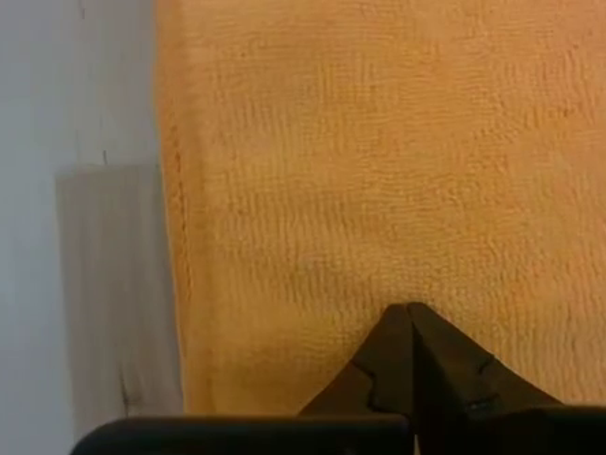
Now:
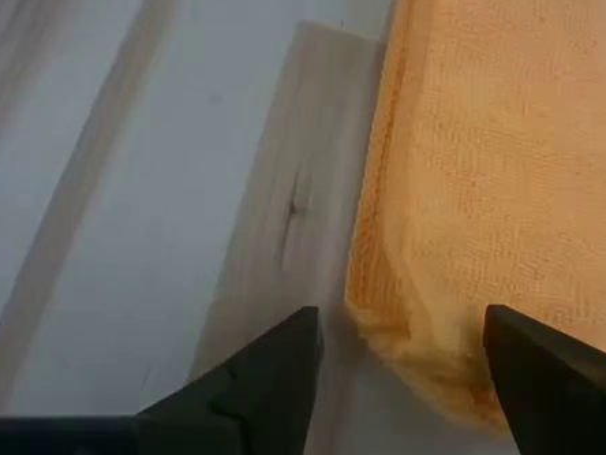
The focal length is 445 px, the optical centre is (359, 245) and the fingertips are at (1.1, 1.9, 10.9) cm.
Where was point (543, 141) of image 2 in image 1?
[370, 184]
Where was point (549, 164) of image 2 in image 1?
[383, 208]
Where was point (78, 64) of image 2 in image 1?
out of view
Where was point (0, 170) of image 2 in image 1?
out of view
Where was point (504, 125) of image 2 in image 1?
[317, 183]
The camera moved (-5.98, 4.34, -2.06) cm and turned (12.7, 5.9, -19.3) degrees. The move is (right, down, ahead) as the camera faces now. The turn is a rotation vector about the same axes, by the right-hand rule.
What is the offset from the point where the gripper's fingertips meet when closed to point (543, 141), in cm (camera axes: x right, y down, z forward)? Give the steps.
In image 1: (370, 184)
Lens distortion: small
Without the rotation = (370, 184) rotated by (-12.7, -5.9, 19.3) degrees = (328, 281)
Shift in x = 328 − 543 = -215 px
Pixels from centre = 328 − 359 = -31 px
Depth = (focal length × move right − pixels from centre × move ahead) / shift = (445 × (-5.98) − (-31) × (-2.06)) / (-215) = (-2661.1 − 63.86) / (-215) = -2724.96 / (-215) = 12.7 cm
Right of the camera = (x − centre x) × depth / focal length = (543 − 359) × 12.7 / 445 = 5.3 cm
Down from the camera = (y − centre y) × depth / focal length = (141 − 245) × 12.7 / 445 = -3.0 cm
From the fingertips = (right, down, depth) − fingertips = (5.3, -3.0, 12.7) − (1.1, 1.9, 10.9) = (4.2, -4.9, 1.8) cm
Between the fingers? no
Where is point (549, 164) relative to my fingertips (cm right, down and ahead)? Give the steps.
In image 1: (383, 208)
Lens distortion: small
Without the rotation = (383, 208) rotated by (-12.7, -5.9, 19.3) degrees = (332, 308)
Shift in x = 332 − 549 = -217 px
Pixels from centre = 332 − 359 = -27 px
Depth = (focal length × move right − pixels from centre × move ahead) / shift = (445 × (-5.98) − (-27) × (-2.06)) / (-217) = (-2661.1 − 55.62) / (-217) = -2716.72 / (-217) = 12.5 cm
Right of the camera = (x − centre x) × depth / focal length = (549 − 359) × 12.5 / 445 = 5.3 cm
Down from the camera = (y − centre y) × depth / focal length = (164 − 245) × 12.5 / 445 = -2.3 cm
From the fingertips = (right, down, depth) − fingertips = (5.3, -2.3, 12.5) − (1.1, 1.9, 10.9) = (4.2, -4.2, 1.6) cm
Between the fingers? no
